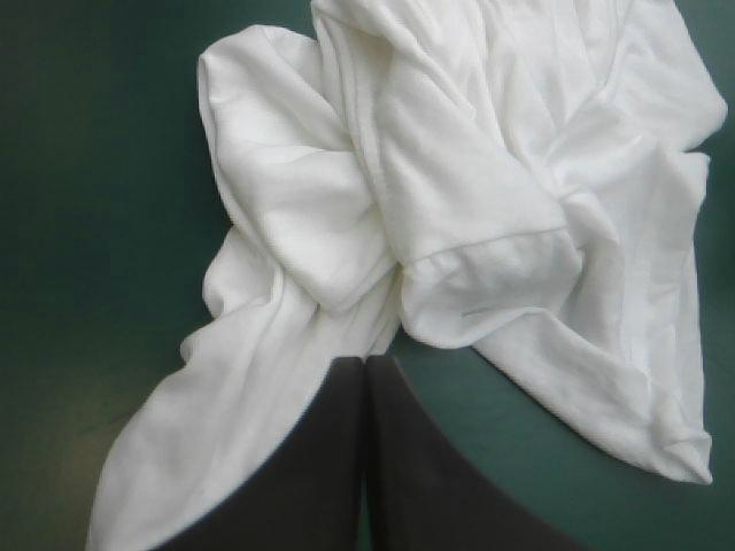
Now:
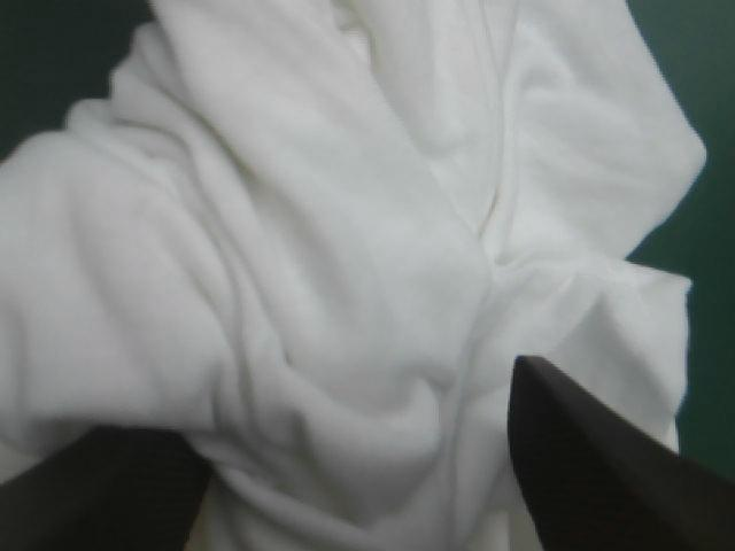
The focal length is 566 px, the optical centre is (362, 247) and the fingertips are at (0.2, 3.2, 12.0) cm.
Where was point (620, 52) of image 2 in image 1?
[681, 46]
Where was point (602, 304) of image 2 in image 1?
[658, 151]
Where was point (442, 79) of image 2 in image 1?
out of view
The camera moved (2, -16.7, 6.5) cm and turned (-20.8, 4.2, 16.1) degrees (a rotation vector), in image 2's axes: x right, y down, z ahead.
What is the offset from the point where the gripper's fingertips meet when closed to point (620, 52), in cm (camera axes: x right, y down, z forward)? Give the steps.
In image 1: (681, 46)
Lens distortion: small
With the camera's turn undone = (681, 46) rotated by (20.8, -4.2, -16.1) degrees = (589, -320)
Disparity in y = -320 - 52 = -372 px
Pixels from centre = -320 - 247 = -567 px
Depth = (focal length * move down - pixels from centre * move ahead) / disparity = (566 * (-16.7) - (-567) * 6.5) / (-372) = (-9452.2 - (-3685.5)) / (-372) = -5766.7 / (-372) = 15.5 cm
Right of the camera = (x - centre x) * depth / focal length = (620 - 362) * 15.5 / 566 = 7.1 cm
Down from the camera = (y - centre y) * depth / focal length = (52 - 247) * 15.5 / 566 = -5.3 cm
Offset = (right, down, depth) - fingertips = (7.1, -5.3, 15.5) - (0.2, 3.2, 12.0) = (6.9, -8.5, 3.5) cm
Between the fingers? no
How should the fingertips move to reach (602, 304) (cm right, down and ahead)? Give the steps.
In image 1: (658, 151)
Lens distortion: small
With the camera's turn undone = (658, 151) rotated by (20.8, -4.2, -16.1) degrees = (578, -164)
Disparity in y = -164 - 304 = -468 px
Pixels from centre = -164 - 247 = -411 px
Depth = (focal length * move down - pixels from centre * move ahead) / disparity = (566 * (-16.7) - (-411) * 6.5) / (-468) = (-9452.2 - (-2671.5)) / (-468) = -6780.7 / (-468) = 14.5 cm
Right of the camera = (x - centre x) * depth / focal length = (602 - 362) * 14.5 / 566 = 6.1 cm
Down from the camera = (y - centre y) * depth / focal length = (304 - 247) * 14.5 / 566 = 1.5 cm
Offset = (right, down, depth) - fingertips = (6.1, 1.5, 14.5) - (0.2, 3.2, 12.0) = (5.9, -1.7, 2.5) cm
Between the fingers? no
